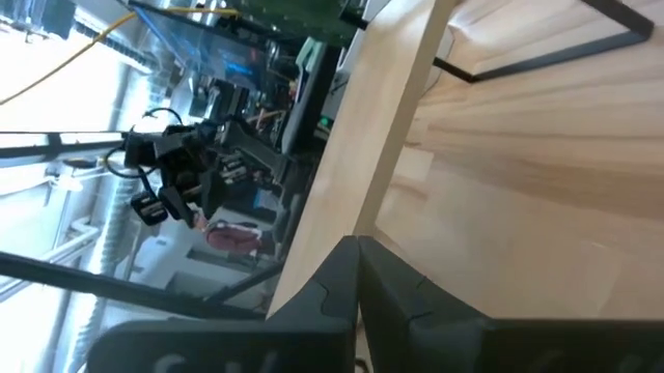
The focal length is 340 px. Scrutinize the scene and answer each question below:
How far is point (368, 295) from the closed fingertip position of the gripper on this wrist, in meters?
0.024

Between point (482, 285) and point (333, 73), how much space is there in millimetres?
887

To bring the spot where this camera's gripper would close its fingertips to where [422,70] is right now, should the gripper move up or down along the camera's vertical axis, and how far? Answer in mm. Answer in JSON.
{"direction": "up", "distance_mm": 87}

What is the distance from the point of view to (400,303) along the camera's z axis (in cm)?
6.4

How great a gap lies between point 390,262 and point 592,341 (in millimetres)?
49

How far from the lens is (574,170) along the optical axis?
24.0cm

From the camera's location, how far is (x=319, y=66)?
1026 mm

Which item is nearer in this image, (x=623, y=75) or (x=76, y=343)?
(x=623, y=75)

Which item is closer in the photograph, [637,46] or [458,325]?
[458,325]

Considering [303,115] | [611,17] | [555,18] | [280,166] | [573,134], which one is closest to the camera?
[611,17]

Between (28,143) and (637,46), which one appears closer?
(637,46)

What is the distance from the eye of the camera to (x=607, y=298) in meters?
0.193

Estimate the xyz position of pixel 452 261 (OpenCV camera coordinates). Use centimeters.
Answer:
(12.2, 7.2, 34.0)

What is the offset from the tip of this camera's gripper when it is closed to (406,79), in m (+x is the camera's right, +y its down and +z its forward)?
(0.033, -0.083, 0.086)

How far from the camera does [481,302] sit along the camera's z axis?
11.21 inches

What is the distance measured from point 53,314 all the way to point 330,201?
475.9cm

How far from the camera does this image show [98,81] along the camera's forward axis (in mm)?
3329

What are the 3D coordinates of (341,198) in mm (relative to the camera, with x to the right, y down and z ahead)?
(7, 6, 248)

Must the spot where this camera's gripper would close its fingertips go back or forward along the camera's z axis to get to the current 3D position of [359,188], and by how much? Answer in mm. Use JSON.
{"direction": "forward", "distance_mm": 108}

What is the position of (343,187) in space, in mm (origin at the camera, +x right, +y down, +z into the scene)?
(9, -3, 252)

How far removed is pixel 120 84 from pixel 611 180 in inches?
172.42

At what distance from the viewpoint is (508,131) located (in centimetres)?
31.9

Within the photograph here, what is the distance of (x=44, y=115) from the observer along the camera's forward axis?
274.6 cm

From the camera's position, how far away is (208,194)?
1.636ft

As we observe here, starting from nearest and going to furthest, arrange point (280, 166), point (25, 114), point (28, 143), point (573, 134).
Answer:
point (573, 134)
point (280, 166)
point (28, 143)
point (25, 114)

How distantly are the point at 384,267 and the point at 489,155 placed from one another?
0.298m

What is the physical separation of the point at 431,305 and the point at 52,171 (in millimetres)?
4417
